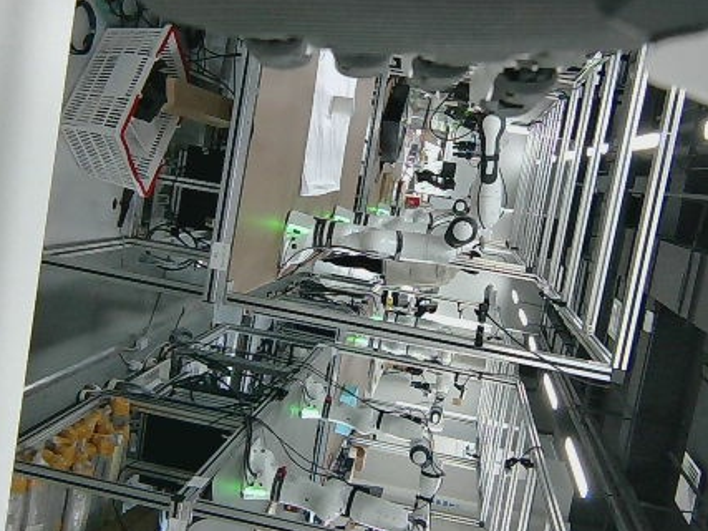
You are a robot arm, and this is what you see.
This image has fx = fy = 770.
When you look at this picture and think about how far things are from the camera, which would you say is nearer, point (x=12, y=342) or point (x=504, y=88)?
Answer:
point (x=504, y=88)
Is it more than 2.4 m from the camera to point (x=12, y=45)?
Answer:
no
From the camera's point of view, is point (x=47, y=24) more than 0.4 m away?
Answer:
yes
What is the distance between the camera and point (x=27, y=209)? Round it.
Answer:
around 1.03 m
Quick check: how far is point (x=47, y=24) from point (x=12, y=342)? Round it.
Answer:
around 0.43 m
